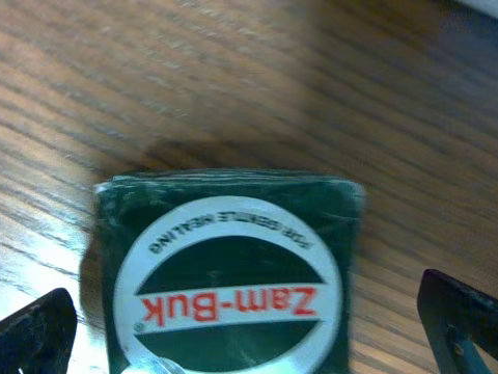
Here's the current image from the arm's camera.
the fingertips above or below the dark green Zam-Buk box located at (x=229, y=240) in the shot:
Below.
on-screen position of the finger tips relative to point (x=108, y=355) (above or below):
Above.
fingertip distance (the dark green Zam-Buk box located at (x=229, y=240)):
2.6 centimeters.
